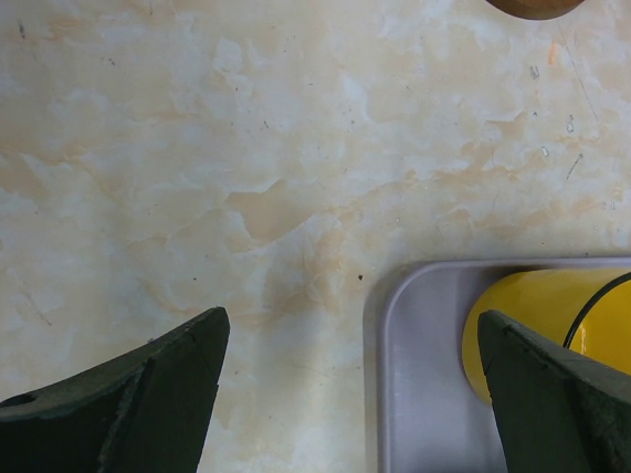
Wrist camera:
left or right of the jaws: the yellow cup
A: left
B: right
B
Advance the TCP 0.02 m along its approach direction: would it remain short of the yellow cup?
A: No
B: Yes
B
